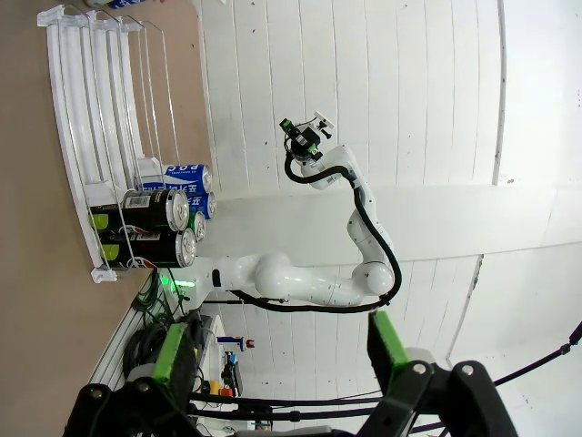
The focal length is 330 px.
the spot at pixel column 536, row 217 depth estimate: 7.0 ft
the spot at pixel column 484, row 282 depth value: 8.0 ft
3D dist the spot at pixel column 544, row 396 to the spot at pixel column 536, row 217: 5.7 ft
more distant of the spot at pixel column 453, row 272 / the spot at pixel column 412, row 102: the spot at pixel column 453, row 272
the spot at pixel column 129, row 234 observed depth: 1.3 ft
